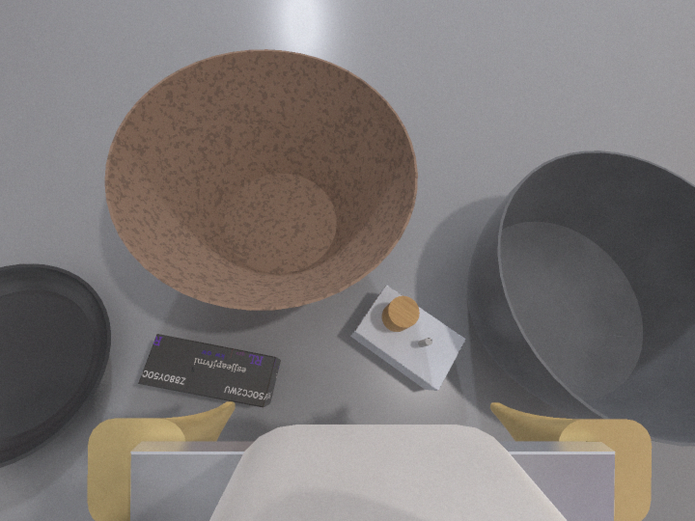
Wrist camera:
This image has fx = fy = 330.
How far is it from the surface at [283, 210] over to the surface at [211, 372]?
15.2 centimetres.
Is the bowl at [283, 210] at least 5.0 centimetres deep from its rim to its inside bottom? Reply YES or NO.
YES.
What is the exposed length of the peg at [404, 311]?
2.4 centimetres.
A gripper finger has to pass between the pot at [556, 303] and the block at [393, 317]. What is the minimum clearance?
1.4 centimetres.
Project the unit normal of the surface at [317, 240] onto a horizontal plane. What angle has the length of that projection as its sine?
0°.
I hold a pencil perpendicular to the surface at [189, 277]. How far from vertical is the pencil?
64°.
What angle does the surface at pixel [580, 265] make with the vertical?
90°.
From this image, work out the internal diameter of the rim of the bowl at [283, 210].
19.8 centimetres.
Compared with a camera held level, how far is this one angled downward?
70°.
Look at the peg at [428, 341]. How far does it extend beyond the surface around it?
1.7 centimetres.
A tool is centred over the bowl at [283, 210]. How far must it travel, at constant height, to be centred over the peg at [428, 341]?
16.0 centimetres.
